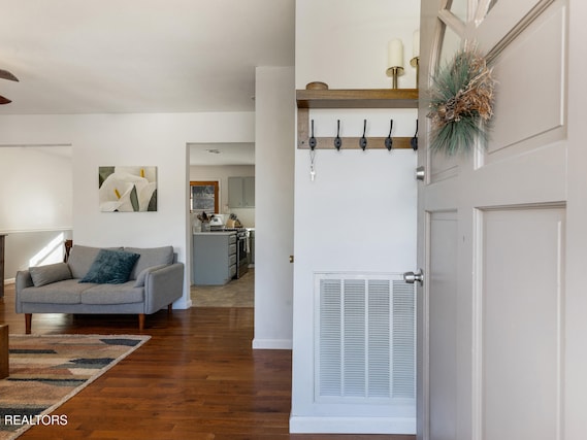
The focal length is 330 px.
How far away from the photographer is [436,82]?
925 mm

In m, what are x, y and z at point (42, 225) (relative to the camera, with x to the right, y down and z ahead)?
(-4.86, 0.10, 6.58)

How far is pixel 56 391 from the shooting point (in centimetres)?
226

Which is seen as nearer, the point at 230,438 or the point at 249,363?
the point at 230,438

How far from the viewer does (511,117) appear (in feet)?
2.20

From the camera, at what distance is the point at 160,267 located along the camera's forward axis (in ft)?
12.4

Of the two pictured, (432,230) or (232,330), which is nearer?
(432,230)

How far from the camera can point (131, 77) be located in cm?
323

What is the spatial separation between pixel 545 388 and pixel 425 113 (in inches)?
37.8

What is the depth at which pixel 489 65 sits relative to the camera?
29.5 inches

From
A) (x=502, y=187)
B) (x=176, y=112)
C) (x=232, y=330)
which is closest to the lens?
(x=502, y=187)

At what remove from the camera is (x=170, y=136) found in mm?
4284

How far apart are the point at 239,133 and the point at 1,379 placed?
10.4ft

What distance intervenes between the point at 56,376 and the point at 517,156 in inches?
122

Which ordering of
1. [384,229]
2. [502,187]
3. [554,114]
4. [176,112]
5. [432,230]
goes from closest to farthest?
[554,114] < [502,187] < [432,230] < [384,229] < [176,112]

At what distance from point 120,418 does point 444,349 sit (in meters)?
1.90

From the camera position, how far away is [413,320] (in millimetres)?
1699

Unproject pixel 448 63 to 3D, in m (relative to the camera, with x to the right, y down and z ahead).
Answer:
(0.47, -0.47, 0.98)

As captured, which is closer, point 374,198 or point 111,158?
point 374,198

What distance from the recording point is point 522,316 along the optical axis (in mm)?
629

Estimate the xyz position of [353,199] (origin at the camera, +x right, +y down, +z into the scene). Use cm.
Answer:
(32, -11, 175)

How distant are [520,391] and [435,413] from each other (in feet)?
1.99

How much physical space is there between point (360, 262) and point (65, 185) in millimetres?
7569
